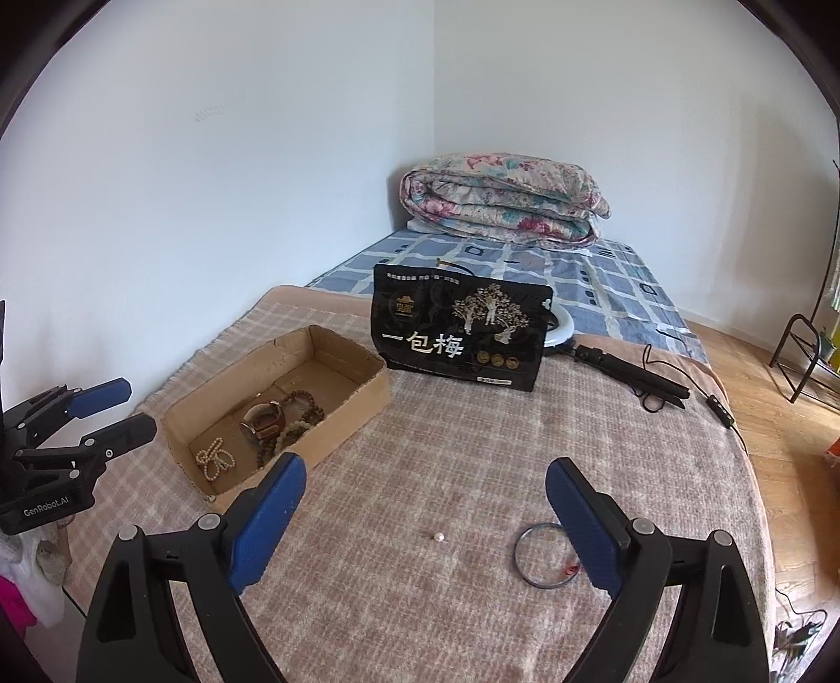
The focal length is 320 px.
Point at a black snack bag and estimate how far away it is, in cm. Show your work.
Position in the image: (458, 334)
Edges: (371, 309), (550, 340)
Size in the image = √((550 − 371)² + (340 − 309)²) = 182 px
Physical size ≈ 24.3 cm
Distance = focal length × physical size / size in the image = 320 × 24.3 / 182 = 42.7 cm
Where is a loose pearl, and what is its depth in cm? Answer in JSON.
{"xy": [439, 537], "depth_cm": 26.8}
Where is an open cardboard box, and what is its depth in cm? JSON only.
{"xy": [314, 451], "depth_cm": 31.9}
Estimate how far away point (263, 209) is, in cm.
58.1
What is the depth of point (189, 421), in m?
0.334
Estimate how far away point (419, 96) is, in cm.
105.0
